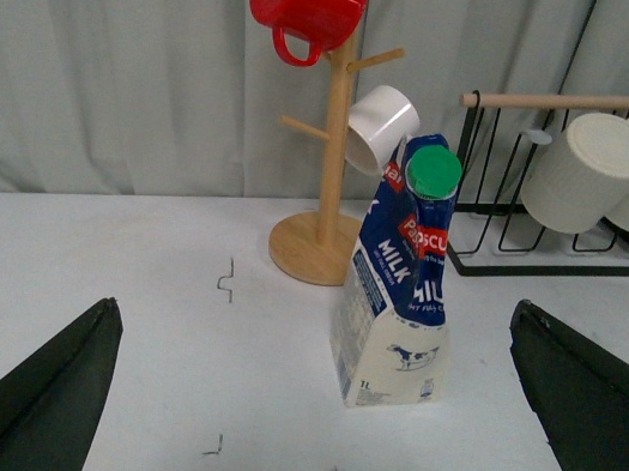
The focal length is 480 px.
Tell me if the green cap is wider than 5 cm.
No

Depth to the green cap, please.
28.1 cm

